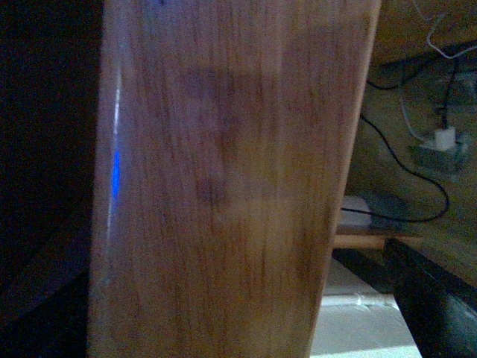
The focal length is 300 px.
Input: For this image, determine the depth of the wooden board at (223,180). [cm] Reply in plain English.
Output: Maybe 6.4 centimeters.
Input: how do i move the hand so it points straight at the wooden board at (223,180), left/right and up/down
[cm] Reply in plain English.
Output: Move the gripper 1.2 centimeters to the left and 3.8 centimeters up.
